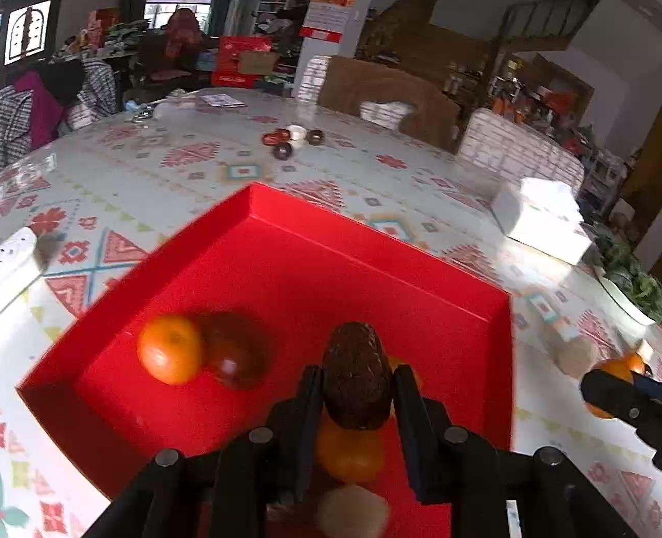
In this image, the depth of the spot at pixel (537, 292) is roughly 30.0 centimetres.
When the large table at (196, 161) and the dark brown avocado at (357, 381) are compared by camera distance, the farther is the large table.
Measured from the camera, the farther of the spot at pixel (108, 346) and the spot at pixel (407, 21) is the spot at pixel (407, 21).
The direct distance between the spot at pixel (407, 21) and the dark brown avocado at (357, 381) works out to 444.1 centimetres.
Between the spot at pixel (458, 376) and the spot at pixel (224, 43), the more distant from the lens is the spot at pixel (224, 43).
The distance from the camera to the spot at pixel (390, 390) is 10.5 centimetres.
